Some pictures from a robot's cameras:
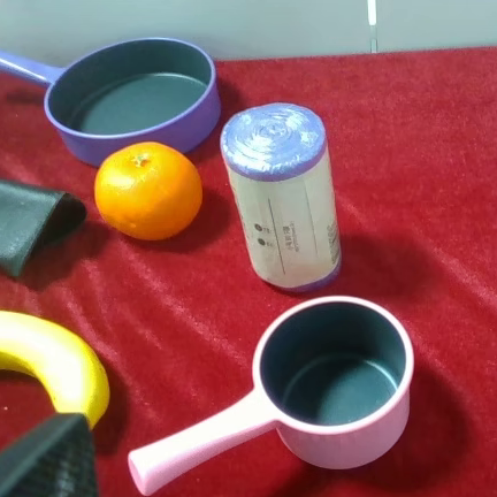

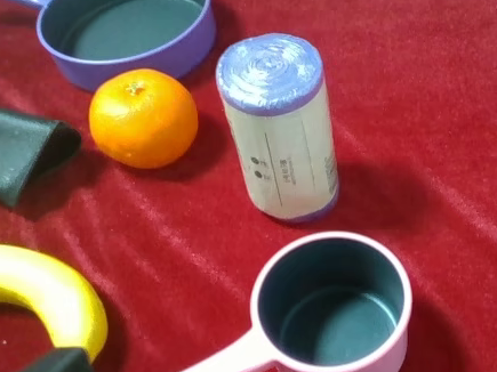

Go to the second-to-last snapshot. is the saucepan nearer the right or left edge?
right

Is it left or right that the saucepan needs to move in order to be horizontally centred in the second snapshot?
right

